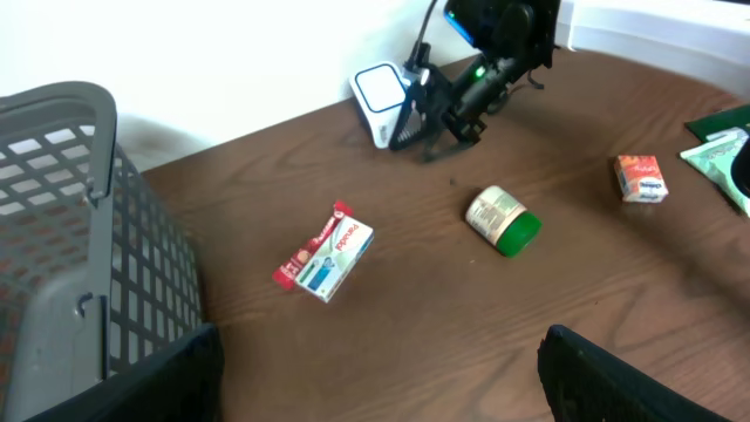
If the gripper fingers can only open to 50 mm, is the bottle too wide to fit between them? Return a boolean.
True

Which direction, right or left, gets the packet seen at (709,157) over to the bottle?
left

